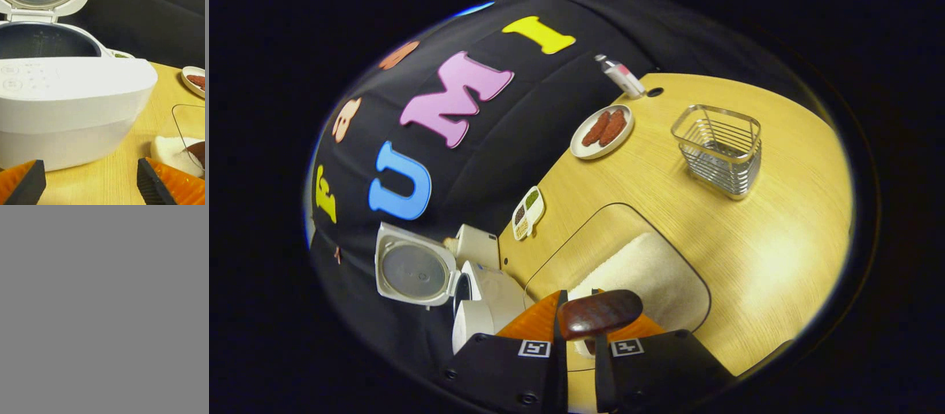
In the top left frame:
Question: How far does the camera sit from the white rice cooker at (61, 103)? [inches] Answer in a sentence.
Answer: The z-distance from the camera to the white rice cooker at (61, 103) is 7.2 in.

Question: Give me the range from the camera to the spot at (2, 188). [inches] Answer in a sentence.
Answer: From the lens, the spot at (2, 188) is about 4.2 in away.

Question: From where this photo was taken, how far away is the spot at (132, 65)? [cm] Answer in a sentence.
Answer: The distance from the camera to the spot at (132, 65) is 25.3 cm.

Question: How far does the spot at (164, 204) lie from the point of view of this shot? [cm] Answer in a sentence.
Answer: Looking through the camera, the spot at (164, 204) is about 9.8 cm away.

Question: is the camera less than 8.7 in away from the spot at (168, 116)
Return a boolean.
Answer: False

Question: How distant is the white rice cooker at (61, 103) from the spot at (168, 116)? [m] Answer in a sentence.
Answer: The segment joining the spot at (168, 116) and the white rice cooker at (61, 103) has a length of 0.394 m.

